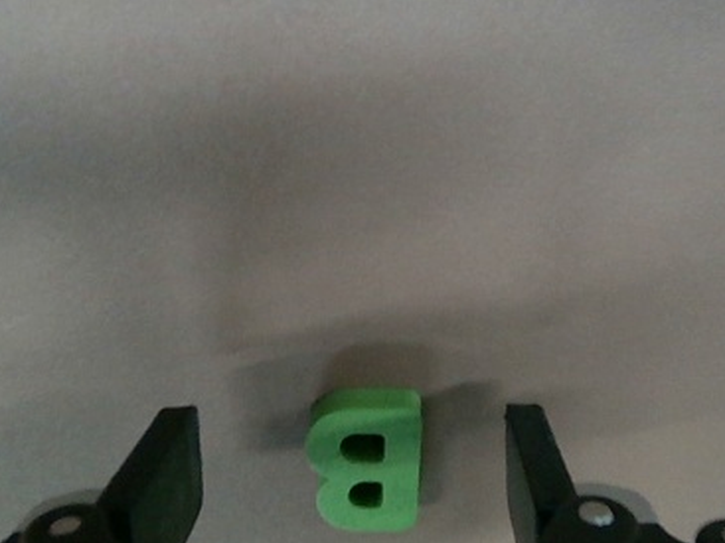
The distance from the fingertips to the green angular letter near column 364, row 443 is 0.2 inches.
